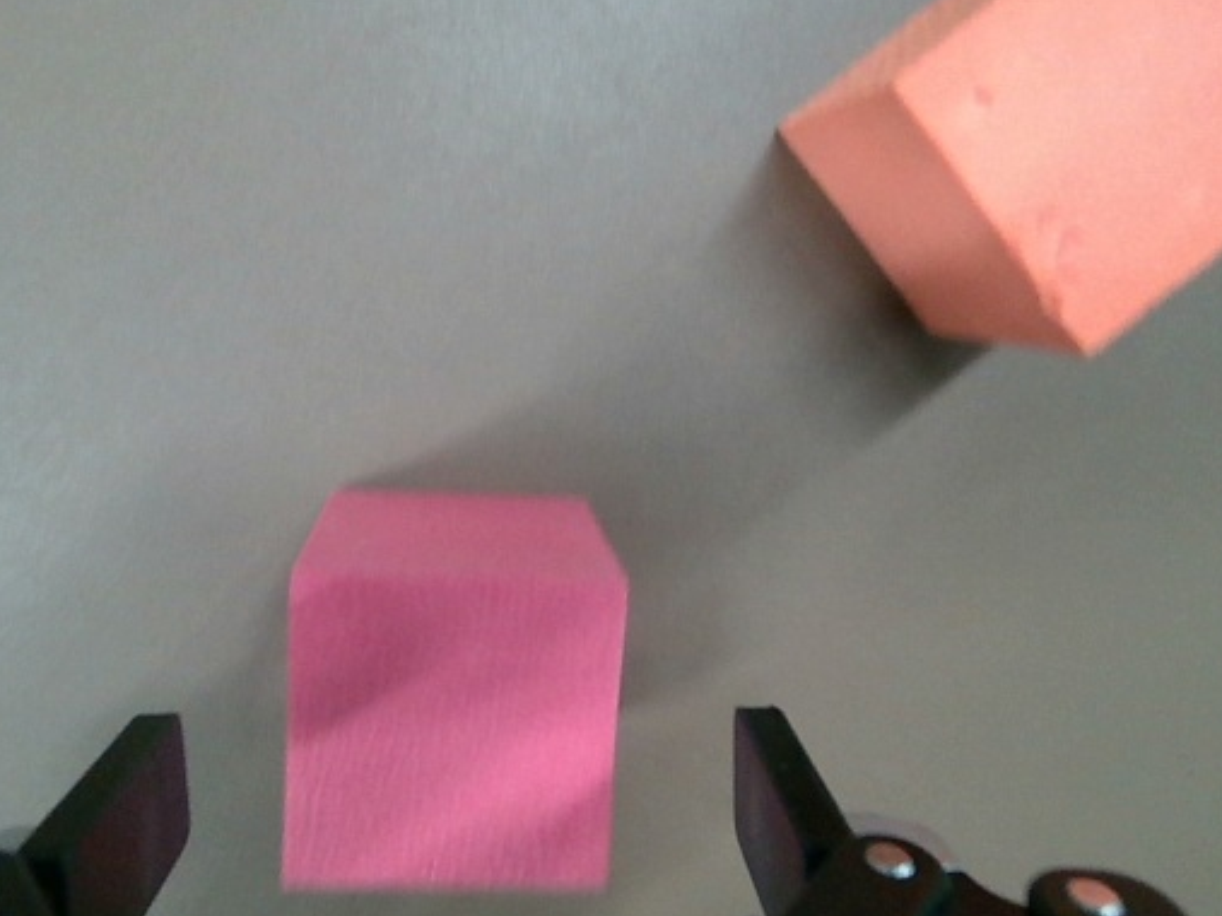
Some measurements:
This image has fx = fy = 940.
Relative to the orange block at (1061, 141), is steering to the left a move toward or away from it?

away from

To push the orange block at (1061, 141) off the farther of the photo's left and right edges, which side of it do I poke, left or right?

right

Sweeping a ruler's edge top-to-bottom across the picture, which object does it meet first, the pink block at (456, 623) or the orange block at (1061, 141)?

the orange block

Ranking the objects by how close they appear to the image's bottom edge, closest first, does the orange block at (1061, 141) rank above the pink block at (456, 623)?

no

